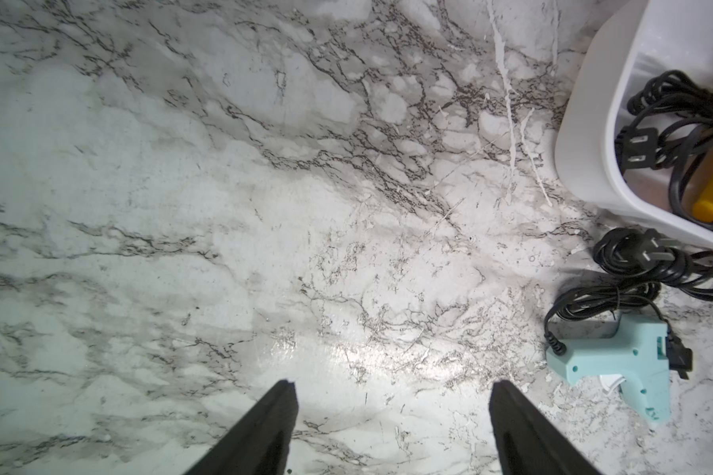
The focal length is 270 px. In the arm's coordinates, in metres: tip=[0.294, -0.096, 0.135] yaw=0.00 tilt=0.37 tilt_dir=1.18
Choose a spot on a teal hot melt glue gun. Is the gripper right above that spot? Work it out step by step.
Teal hot melt glue gun: pixel (630, 353)
Spot straight below the gripper: (365, 287)
Offset right in the picture ≈ 0.224 m
Offset up in the picture ≈ -0.056 m
Picture right, in the arm's axes = (cos(yaw), sin(yaw)) = (cos(0.00), sin(0.00)) = (1.000, 0.000)
Picture up, in the arm's axes = (-sin(yaw), cos(yaw)) = (0.000, 1.000)
Move = offset right × picture right + offset up × picture up = 0.224 × (1.000, 0.000) + (-0.056) × (0.000, 1.000) = (0.224, -0.056) m
Goal = tip + move = (0.294, -0.096) + (0.224, -0.056) = (0.518, -0.152) m
Length of the move = √(0.224² + (-0.056)²) = 0.231 m
Lined up (within 0.02 m)? 0.231 ≥ 0.02, so no
